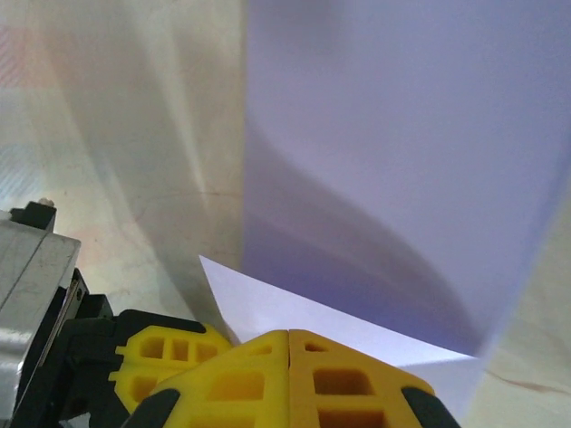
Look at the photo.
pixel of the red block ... Red block not found.
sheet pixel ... (396, 134)
